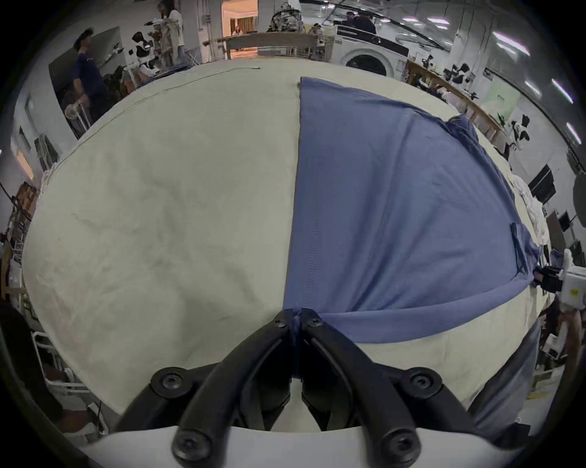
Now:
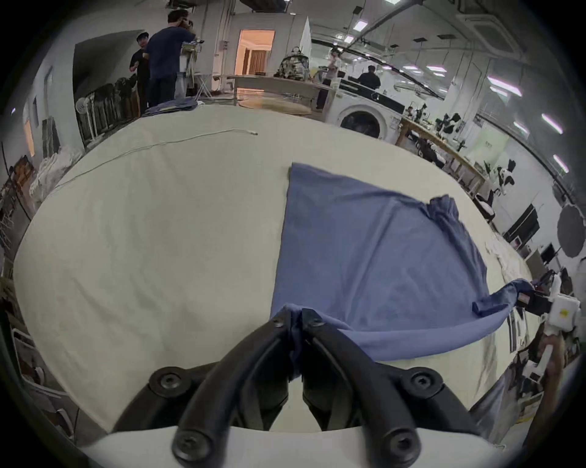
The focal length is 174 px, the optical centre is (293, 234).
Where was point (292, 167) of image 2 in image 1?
[301, 82]
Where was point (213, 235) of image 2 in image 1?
[223, 125]
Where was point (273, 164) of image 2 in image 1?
[281, 81]
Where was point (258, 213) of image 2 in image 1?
[272, 107]
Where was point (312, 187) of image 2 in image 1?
[325, 92]
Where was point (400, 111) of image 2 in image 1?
[405, 54]
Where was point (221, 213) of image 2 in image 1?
[231, 111]
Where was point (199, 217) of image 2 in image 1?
[208, 117]
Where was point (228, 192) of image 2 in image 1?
[237, 99]
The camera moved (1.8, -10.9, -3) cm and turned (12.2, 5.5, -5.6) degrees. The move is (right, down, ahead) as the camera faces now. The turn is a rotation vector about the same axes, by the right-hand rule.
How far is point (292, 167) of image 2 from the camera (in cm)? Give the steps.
In image 1: (301, 82)
Lens distortion: too large to triangulate
Estimated depth ≈ 37.0 cm
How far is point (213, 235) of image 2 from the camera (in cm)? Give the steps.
In image 1: (223, 125)
Lens distortion: too large to triangulate
Estimated depth ≈ 23.0 cm
